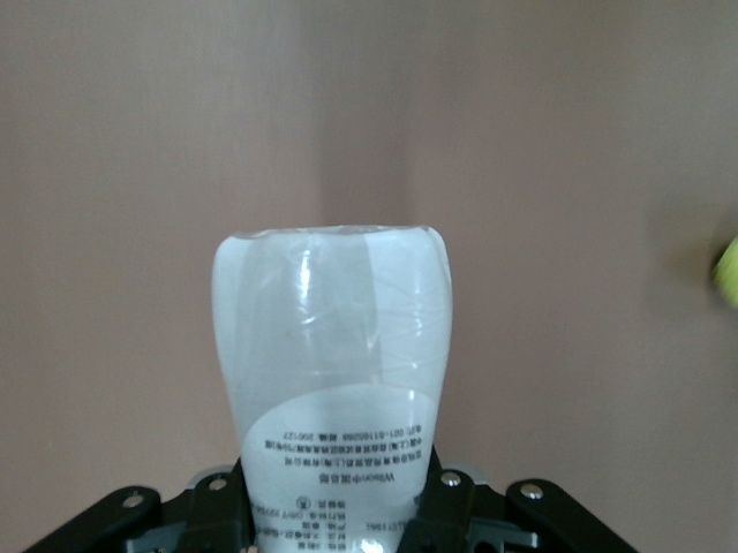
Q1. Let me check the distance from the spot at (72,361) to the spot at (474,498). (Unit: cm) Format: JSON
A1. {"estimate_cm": 30.8}

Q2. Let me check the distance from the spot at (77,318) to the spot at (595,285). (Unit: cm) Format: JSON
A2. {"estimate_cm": 38.7}

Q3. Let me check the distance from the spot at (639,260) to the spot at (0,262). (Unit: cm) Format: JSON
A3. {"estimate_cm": 46.8}

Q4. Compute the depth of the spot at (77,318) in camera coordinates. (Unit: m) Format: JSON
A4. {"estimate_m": 0.307}

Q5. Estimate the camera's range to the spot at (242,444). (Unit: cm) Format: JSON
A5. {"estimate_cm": 11.2}

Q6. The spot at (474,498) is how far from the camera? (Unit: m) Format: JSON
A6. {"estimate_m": 0.115}

